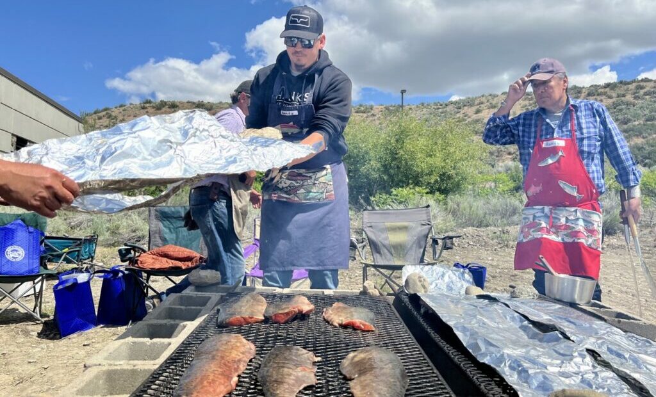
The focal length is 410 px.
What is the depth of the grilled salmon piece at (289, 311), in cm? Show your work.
Opposite edges: (265, 318), (311, 302)
Actual size ≈ 27.7 cm
Size in pixels = √((311 - 265)² + (318 - 302)²) = 49 px
Depth = focal length · actual size / size in pixels = 410 · 27.7 / 49 = 231.8 cm
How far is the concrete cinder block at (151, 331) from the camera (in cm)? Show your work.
Opposite edges: (116, 339), (185, 324)
Actual size ≈ 39.7 cm
Size in pixels = √((185 - 116)² + (339 - 324)²) = 71 px
Depth = focal length · actual size / size in pixels = 410 · 39.7 / 71 = 229.3 cm
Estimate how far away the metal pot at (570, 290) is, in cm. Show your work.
Opposite edges: (544, 285), (594, 293)
Actual size ≈ 32.9 cm
Size in pixels = √((594 - 544)² + (293 - 285)²) = 51 px
Depth = focal length · actual size / size in pixels = 410 · 32.9 / 51 = 264.5 cm
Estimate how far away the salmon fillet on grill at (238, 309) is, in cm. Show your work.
Opposite edges: (217, 313), (267, 305)
Actual size ≈ 28.0 cm
Size in pixels = √((267 - 217)² + (313 - 305)²) = 51 px
Depth = focal length · actual size / size in pixels = 410 · 28.0 / 51 = 225.1 cm
